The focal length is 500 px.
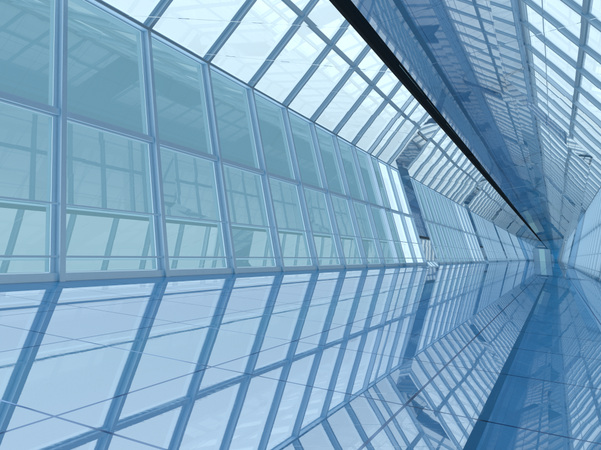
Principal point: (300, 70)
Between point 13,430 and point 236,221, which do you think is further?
point 236,221

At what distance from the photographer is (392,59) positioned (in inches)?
333

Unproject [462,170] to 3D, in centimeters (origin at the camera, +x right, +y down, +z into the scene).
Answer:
(640, 397, 1960)

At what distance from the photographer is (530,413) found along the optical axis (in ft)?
6.98

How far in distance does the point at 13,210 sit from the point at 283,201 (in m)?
31.0

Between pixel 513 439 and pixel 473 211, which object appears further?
pixel 473 211

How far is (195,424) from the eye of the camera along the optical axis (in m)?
1.77

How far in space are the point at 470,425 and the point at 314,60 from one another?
745 cm

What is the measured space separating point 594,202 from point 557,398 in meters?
18.5

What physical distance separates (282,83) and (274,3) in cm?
512

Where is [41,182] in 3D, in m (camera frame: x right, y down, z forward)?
(-26.11, 11.32, 50.07)

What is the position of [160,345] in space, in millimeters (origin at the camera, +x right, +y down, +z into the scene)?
(-838, 1652, 2974)

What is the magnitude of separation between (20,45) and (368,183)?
136 feet

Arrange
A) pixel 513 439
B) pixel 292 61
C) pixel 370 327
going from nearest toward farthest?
pixel 513 439 → pixel 370 327 → pixel 292 61

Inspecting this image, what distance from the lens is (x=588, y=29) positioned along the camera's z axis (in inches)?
311

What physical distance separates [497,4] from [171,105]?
44331mm

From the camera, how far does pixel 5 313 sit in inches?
147

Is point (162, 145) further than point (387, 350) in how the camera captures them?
Yes

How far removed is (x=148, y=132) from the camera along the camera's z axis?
352 inches

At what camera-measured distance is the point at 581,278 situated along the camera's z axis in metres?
17.4

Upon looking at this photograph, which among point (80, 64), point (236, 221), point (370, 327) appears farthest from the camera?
point (80, 64)

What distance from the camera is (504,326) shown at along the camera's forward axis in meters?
4.70

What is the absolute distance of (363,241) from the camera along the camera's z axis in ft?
111
